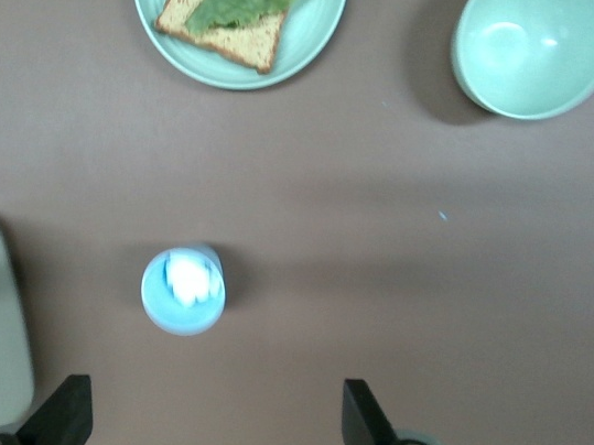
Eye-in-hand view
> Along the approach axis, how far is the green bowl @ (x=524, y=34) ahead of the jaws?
Still 258 millimeters.
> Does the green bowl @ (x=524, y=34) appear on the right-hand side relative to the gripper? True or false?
true
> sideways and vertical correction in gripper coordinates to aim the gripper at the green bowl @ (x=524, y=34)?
Shift 274 millimeters right and 235 millimeters up.
